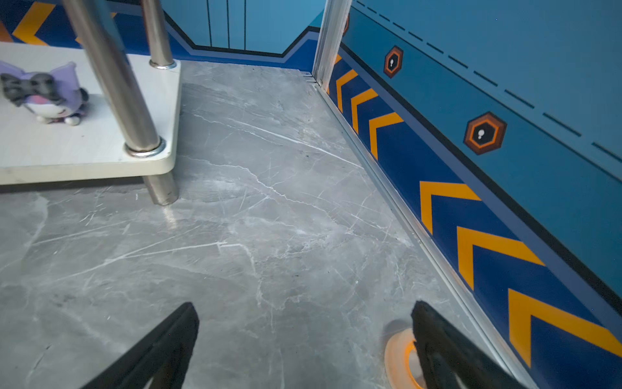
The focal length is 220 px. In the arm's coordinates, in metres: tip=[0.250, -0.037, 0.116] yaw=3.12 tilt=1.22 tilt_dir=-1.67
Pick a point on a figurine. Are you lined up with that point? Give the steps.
Figurine: at (50, 93)
Going straight down, the gripper lands at: (279, 357)
Gap right in the picture ≈ -0.194 m
Gap up in the picture ≈ 0.131 m
Picture right, in the arm's axes = (cos(yaw), sin(yaw)) = (cos(3.12), sin(3.12)) = (-1.000, 0.022)
Picture up, in the arm's axes = (-sin(yaw), cos(yaw)) = (-0.022, -1.000)
Move = gap right × picture right + gap up × picture up = -0.194 × (-1.000, 0.022) + 0.131 × (-0.022, -1.000) = (0.191, -0.135) m
Goal = tip + move = (0.250, -0.037) + (0.191, -0.135) = (0.441, -0.172) m
Length of the move = √(0.191² + (-0.135)²) = 0.234 m
Lined up (within 0.02 m)? 0.234 ≥ 0.02, so no
